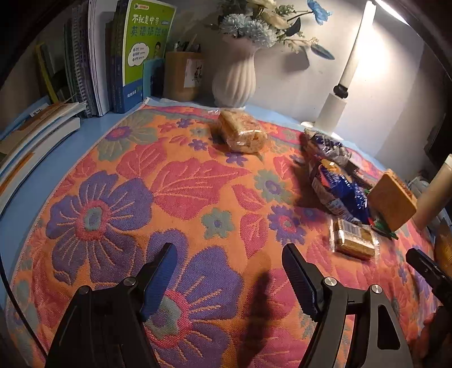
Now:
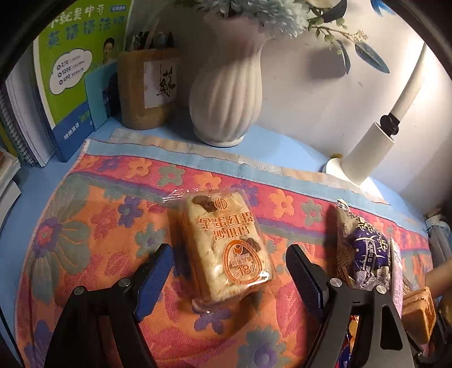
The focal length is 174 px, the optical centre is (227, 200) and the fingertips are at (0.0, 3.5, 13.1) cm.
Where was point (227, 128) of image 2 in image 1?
[235, 98]
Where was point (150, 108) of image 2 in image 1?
[187, 88]
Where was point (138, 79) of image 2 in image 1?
[181, 69]
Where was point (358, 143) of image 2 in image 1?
[322, 109]
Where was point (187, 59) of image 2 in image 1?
[209, 61]
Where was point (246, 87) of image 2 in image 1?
[246, 74]
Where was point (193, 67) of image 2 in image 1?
[212, 66]
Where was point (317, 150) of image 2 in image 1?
[298, 120]
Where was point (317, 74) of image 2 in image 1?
[290, 69]
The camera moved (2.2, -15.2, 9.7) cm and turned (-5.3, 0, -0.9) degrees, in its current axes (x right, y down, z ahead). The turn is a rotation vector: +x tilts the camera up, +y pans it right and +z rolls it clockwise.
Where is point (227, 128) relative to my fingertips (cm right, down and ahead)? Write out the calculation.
Same point in image 1: (235, 98)
Lens distortion: too large to triangulate
Estimated depth: about 19.6 cm
Right of the camera: about 0.0 cm
Down from the camera: about -8.7 cm
From the fingertips = (right, down, depth) - fingertips = (0.0, -8.7, 19.6) - (0.0, 3.5, 13.1) = (0.0, -12.2, 6.5) cm
Is that point where the fingertips would close? no
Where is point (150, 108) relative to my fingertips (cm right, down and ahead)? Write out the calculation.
Same point in image 1: (187, 88)
Lens distortion: too large to triangulate
Estimated depth: about 20.3 cm
Right of the camera: about -10.7 cm
Down from the camera: about -12.9 cm
From the fingertips = (right, down, depth) - fingertips = (-10.7, -12.9, 20.3) - (0.0, 3.5, 13.1) = (-10.7, -16.4, 7.2) cm
Is that point where the fingertips would close? no
